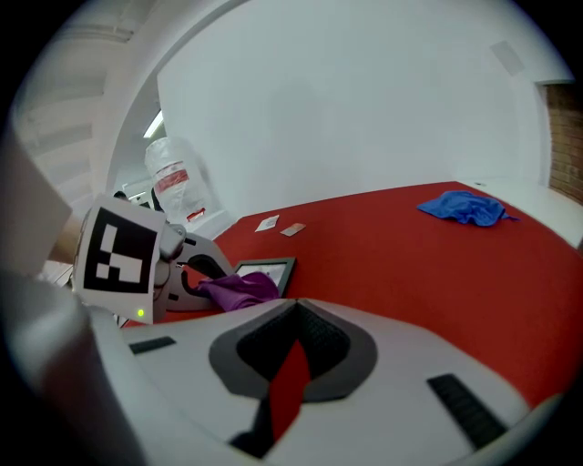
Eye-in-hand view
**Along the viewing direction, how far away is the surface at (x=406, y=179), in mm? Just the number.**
513

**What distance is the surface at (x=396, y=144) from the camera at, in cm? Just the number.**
45.6

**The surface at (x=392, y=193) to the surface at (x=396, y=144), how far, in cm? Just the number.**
22.6

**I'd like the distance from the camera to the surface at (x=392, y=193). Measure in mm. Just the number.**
496

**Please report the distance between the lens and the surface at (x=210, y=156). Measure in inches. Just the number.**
26.2

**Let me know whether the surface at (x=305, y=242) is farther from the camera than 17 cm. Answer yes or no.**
yes

